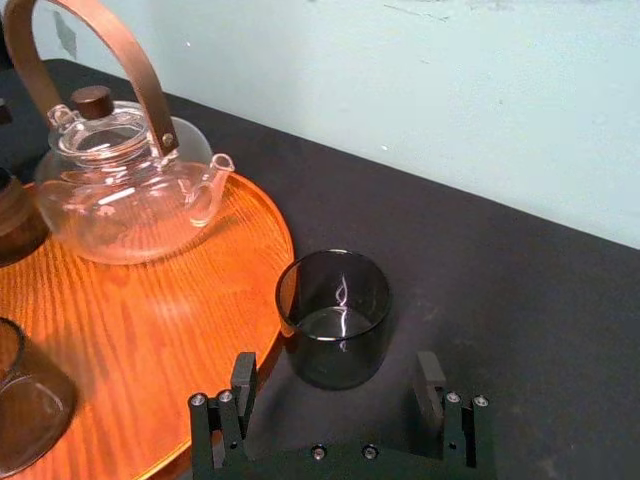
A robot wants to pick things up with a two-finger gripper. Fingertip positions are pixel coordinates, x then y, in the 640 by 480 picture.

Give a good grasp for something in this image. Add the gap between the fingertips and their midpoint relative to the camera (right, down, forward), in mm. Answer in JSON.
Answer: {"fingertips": [[261, 323], [405, 318]], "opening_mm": 88, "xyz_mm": [7, 46, 240]}

